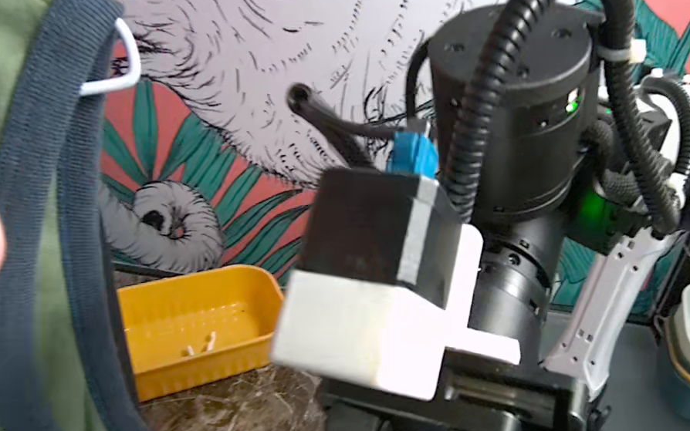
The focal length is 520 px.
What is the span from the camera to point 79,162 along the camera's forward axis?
0.713ft

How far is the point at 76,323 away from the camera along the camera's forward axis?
24.3cm

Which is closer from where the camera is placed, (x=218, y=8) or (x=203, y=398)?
(x=203, y=398)

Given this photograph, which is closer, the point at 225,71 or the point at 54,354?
the point at 54,354

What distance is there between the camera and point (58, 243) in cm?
22.5

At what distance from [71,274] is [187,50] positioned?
25.19 inches

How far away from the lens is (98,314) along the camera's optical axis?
0.246 m

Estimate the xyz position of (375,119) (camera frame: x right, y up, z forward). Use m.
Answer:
(0.052, 0.132, 0.796)

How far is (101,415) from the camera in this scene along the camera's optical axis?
27.0cm

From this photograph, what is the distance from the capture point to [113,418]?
0.898 ft

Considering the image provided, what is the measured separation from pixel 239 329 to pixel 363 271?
0.745 m

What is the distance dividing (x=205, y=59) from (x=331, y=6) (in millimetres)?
204

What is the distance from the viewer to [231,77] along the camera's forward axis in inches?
32.29

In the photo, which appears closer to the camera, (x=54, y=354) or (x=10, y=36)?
(x=10, y=36)

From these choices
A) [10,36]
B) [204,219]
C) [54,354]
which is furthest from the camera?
[204,219]

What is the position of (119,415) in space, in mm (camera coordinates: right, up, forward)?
(-110, -95, 275)

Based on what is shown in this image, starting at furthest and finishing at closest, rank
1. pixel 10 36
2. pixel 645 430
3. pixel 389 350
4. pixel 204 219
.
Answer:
pixel 204 219, pixel 645 430, pixel 10 36, pixel 389 350

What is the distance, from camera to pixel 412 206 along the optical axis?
112mm

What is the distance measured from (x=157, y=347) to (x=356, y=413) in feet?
2.241

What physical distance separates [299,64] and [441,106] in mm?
635

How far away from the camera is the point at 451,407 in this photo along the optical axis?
16.1 centimetres

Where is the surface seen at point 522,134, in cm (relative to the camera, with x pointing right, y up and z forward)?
(5.9, 2.5, 16.5)

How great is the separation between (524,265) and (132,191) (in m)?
0.865
